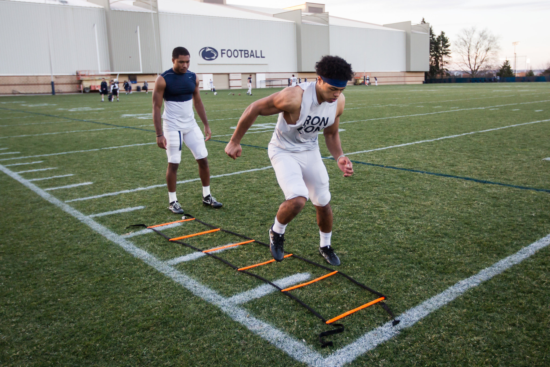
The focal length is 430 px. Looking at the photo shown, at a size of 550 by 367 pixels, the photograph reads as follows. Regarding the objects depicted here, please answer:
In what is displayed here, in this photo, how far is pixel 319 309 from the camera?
9.74 ft

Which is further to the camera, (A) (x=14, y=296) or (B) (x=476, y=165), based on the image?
(B) (x=476, y=165)

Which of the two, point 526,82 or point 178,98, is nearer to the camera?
point 178,98

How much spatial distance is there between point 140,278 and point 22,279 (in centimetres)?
96

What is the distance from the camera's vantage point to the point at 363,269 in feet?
11.6

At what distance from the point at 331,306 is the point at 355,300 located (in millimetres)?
193

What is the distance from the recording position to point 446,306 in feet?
9.66

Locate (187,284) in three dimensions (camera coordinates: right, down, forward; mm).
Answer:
(-689, 800, 3361)

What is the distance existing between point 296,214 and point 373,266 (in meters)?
0.80

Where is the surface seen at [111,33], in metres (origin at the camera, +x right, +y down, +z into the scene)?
(-15.51, -14.24, 40.34)

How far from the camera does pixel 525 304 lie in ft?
9.65

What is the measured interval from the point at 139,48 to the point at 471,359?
44.2 meters

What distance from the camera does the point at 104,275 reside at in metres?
3.54

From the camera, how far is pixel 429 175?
6582 mm

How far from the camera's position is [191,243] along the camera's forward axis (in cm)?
419

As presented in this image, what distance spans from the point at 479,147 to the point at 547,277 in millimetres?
6018

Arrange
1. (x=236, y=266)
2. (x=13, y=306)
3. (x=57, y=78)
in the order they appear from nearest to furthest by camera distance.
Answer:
(x=13, y=306) < (x=236, y=266) < (x=57, y=78)

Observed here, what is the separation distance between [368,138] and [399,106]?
10.3 m

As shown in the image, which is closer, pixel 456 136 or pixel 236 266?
pixel 236 266

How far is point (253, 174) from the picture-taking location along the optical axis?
7133mm

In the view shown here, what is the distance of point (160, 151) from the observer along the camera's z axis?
9.27m

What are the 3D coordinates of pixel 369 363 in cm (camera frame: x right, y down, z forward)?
(53, 101, 240)

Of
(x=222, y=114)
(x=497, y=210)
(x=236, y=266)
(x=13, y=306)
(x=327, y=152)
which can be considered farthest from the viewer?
(x=222, y=114)
